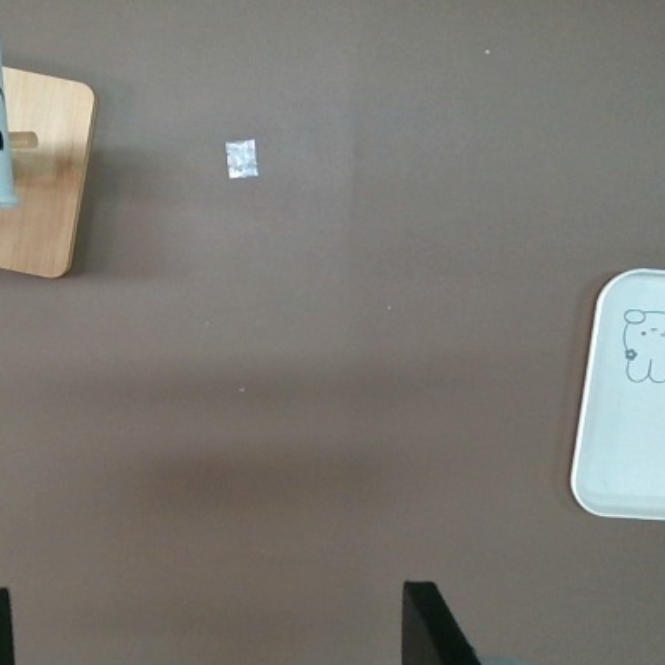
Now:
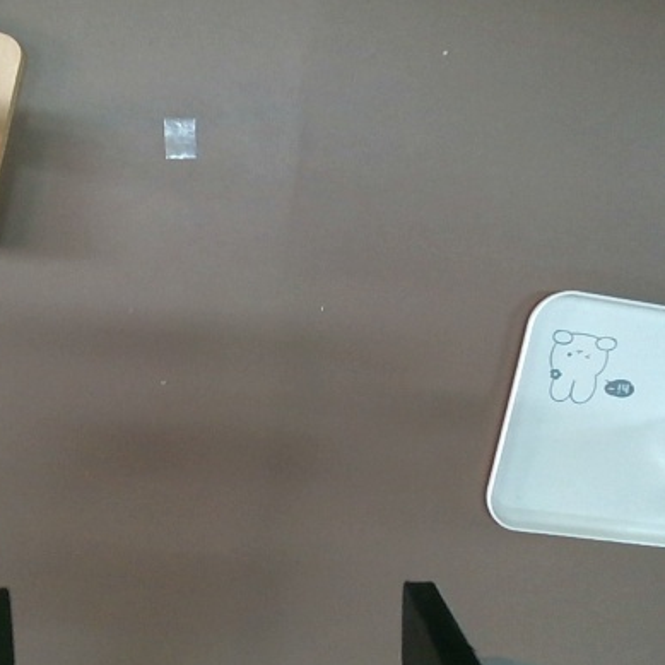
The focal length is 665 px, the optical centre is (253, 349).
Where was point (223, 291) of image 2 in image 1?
[292, 298]
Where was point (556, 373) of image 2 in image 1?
[631, 353]
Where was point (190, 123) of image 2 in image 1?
[250, 144]
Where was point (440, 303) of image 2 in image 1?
[505, 293]
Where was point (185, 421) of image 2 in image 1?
[265, 425]
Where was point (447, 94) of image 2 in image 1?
[493, 91]
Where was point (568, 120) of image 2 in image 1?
[618, 102]
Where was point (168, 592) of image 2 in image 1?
[260, 594]
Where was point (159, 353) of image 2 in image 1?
[236, 361]
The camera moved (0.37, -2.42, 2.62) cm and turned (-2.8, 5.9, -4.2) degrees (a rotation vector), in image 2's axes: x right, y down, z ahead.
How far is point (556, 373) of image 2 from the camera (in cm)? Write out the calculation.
In image 1: (631, 353)
Lens distortion: small
With the camera's turn undone = (631, 353) rotated by (2.8, -5.9, 4.2) degrees = (545, 345)
Parallax in y = 345 - 373 = -28 px
Pixels from centre = 345 - 349 = -4 px
Depth = (focal length * move down - pixels from centre * move ahead) / parallax = (665 * (-2.42) - (-4) * 2.62) / (-28) = (-1609.3 - (-10.48)) / (-28) = -1598.82 / (-28) = 57.1 cm
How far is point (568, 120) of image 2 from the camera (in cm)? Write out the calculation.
In image 1: (618, 102)
Lens distortion: small
With the camera's turn undone = (618, 102) rotated by (2.8, -5.9, 4.2) degrees = (556, 102)
Parallax in y = 102 - 120 = -18 px
Pixels from centre = 102 - 349 = -247 px
Depth = (focal length * move down - pixels from centre * move ahead) / parallax = (665 * (-2.42) - (-247) * 2.62) / (-18) = (-1609.3 - (-647.14)) / (-18) = -962.16 / (-18) = 53.5 cm
